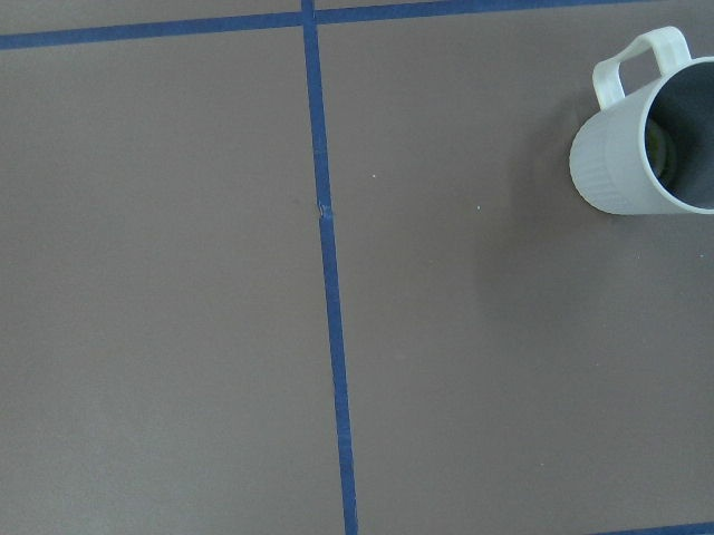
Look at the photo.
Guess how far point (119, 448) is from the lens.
0.378 m
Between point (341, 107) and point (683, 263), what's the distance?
0.273 m
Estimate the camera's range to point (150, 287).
0.371 m
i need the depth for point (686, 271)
0.379 m
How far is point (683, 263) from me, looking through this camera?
0.378 m
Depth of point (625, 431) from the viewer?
0.386 m
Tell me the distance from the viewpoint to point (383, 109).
0.367 m
